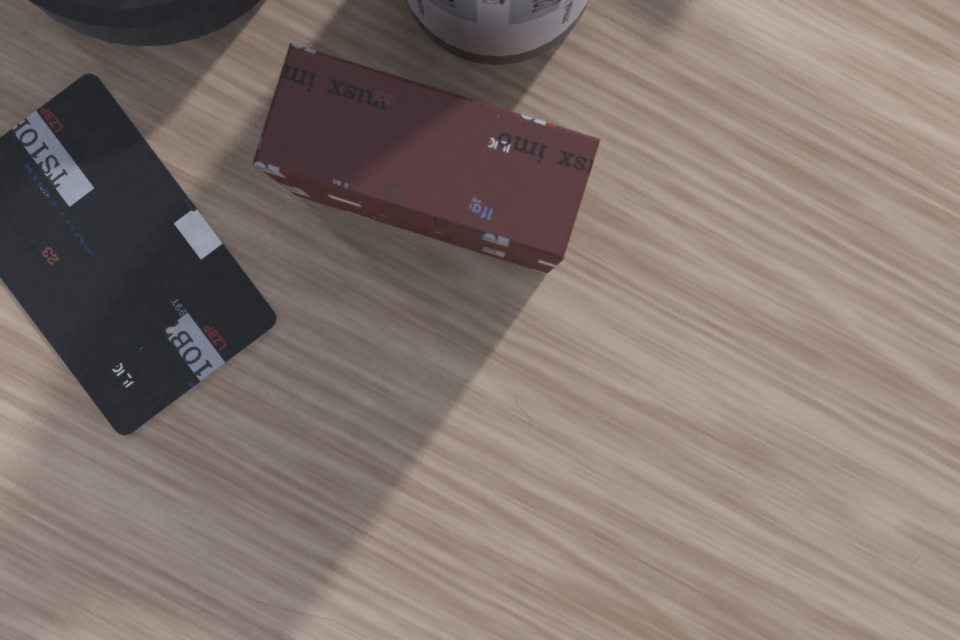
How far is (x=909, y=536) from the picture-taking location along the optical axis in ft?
1.471

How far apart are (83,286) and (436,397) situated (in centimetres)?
10.1

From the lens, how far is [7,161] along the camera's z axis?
1.471 ft

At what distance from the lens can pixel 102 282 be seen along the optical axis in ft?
1.470

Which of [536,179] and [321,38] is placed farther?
[321,38]

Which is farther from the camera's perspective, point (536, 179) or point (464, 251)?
point (464, 251)

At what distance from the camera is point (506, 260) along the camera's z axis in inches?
17.46

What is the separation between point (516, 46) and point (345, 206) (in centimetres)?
6.0

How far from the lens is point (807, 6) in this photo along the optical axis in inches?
17.69

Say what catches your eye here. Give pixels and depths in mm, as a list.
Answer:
- card [117,258]: 448 mm

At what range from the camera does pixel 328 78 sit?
1.187 feet

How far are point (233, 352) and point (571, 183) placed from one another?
12.9 cm

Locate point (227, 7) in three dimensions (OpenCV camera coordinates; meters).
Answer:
(-0.066, -0.082, 0.429)

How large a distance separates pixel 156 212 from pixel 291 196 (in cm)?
3.7

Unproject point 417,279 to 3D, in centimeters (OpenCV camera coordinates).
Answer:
(-1.7, -1.1, 44.9)

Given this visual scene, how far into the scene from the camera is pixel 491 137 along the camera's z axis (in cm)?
36.2

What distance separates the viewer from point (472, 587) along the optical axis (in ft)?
1.470
